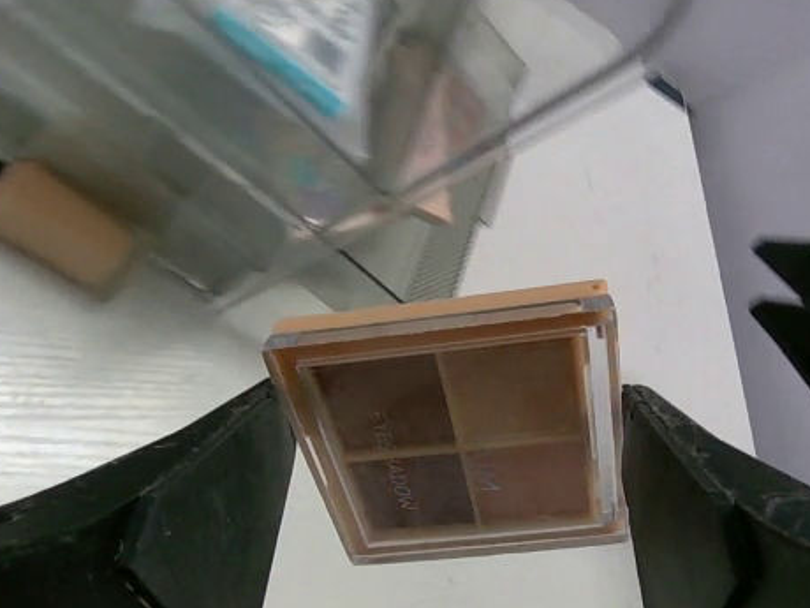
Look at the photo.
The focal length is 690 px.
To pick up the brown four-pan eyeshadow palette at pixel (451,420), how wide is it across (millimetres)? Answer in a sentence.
The real-world width of the brown four-pan eyeshadow palette at pixel (451,420) is close to 67 millimetres.
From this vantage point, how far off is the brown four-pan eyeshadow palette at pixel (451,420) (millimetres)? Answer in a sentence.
The brown four-pan eyeshadow palette at pixel (451,420) has a depth from the camera of 141 millimetres.
